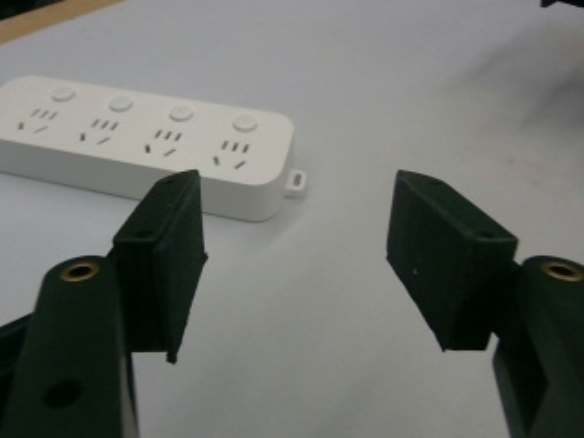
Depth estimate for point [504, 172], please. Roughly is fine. Roughly 0.28 m
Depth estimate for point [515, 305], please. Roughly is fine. Roughly 0.08 m
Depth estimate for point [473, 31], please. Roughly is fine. Roughly 0.42 m
